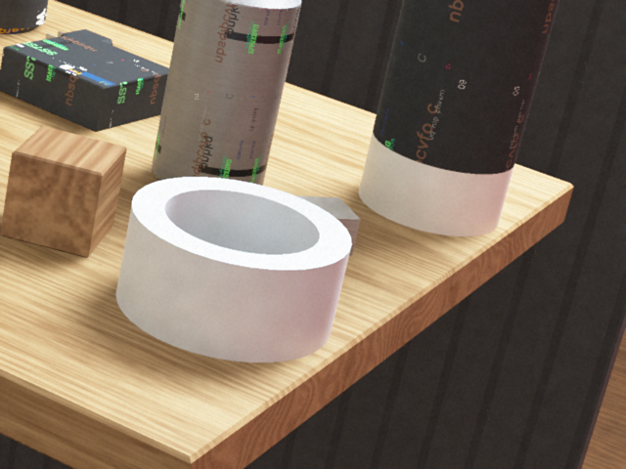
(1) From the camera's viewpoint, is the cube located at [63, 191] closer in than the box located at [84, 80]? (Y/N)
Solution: Y.
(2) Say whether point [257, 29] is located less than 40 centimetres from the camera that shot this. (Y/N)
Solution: N.
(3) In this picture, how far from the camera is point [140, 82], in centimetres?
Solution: 100.6
